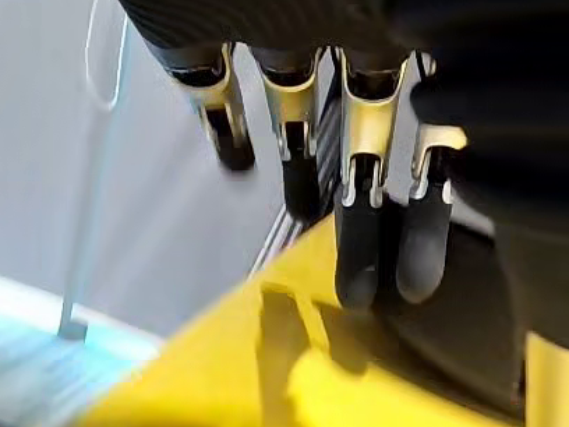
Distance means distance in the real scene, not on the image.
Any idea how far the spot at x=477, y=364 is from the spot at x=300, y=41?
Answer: About 4.4 inches apart.
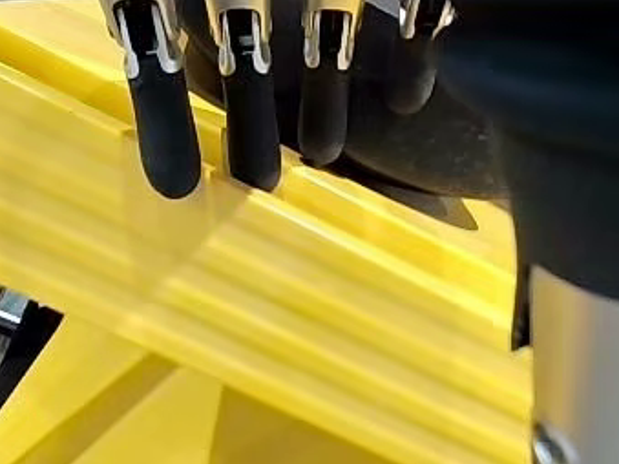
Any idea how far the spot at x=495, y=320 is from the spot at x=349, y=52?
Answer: About 3.0 inches apart.
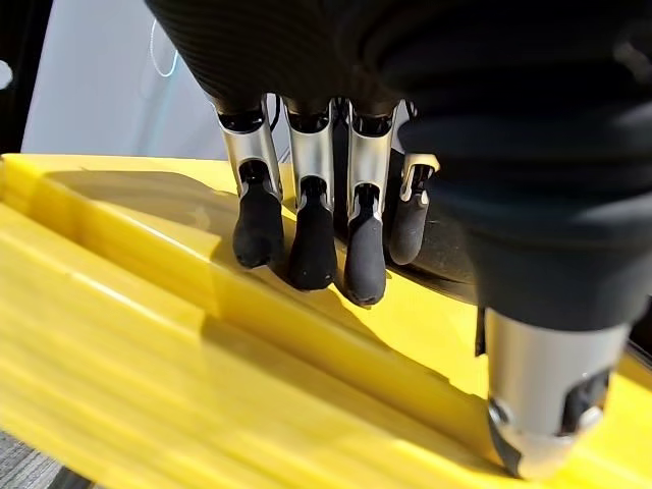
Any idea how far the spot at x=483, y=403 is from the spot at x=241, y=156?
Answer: About 4.2 inches apart.
